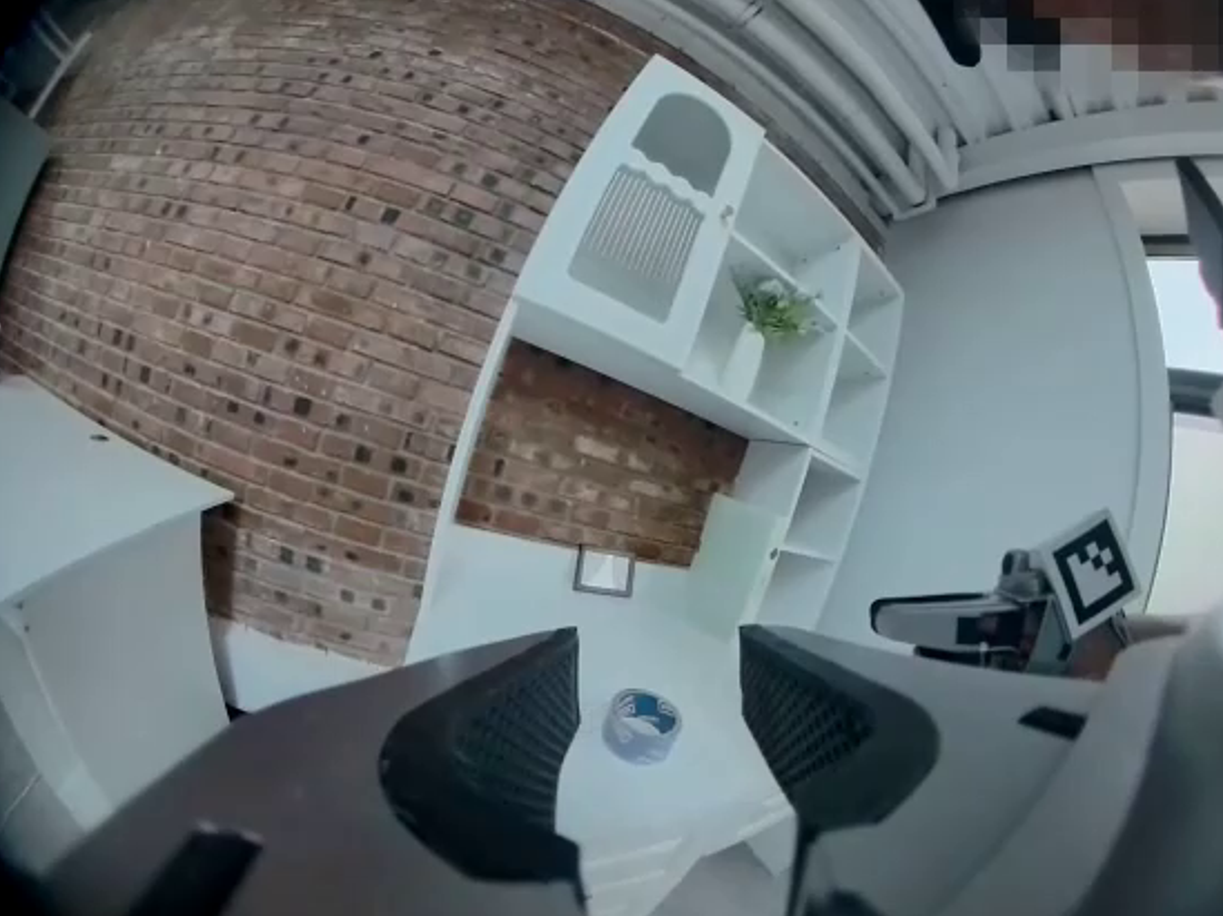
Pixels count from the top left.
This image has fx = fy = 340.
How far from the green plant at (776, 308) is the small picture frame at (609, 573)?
757 millimetres.

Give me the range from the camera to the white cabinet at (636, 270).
529 millimetres.

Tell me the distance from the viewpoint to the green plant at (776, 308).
689 millimetres.

